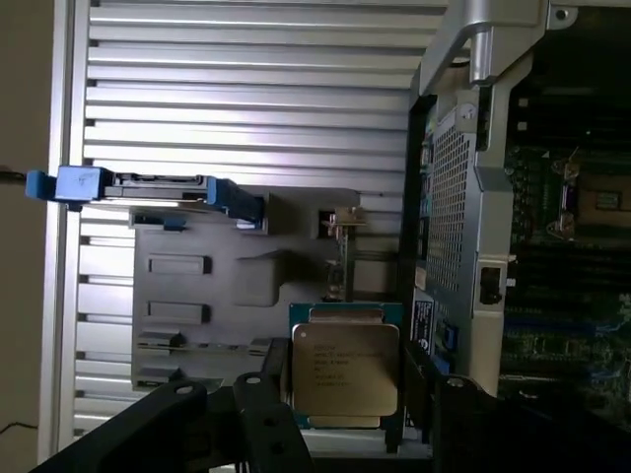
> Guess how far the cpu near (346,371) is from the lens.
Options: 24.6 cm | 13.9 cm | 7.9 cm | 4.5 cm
13.9 cm
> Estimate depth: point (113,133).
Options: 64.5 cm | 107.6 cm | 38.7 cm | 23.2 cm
38.7 cm
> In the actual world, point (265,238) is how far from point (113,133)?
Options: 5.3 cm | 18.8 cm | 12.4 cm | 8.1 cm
18.8 cm
